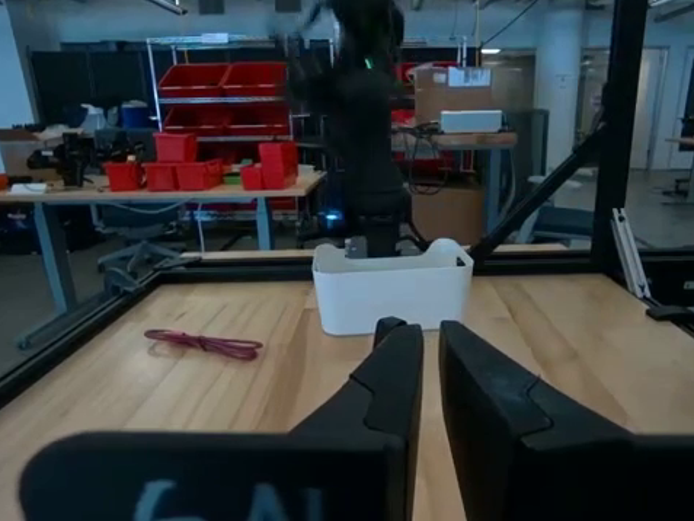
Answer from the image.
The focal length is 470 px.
Please tell me the depth of the surface at (42, 304) as seen from the camera.
(A) 1.7 metres
(B) 3.1 metres
(B)
What's the spatial distance between the surface at (416, 348) and the tray located at (392, 283)?
(A) 0.5 metres
(B) 0.2 metres
(A)
Please identify which of the surface at (413, 134) and the tray located at (392, 283) is nearest the camera.
(A) the tray located at (392, 283)
(B) the surface at (413, 134)
(A)
Not the pixel distance, the real one: how far is the surface at (604, 315) from the surface at (42, 304)?
(A) 3.4 metres
(B) 2.1 metres
(A)
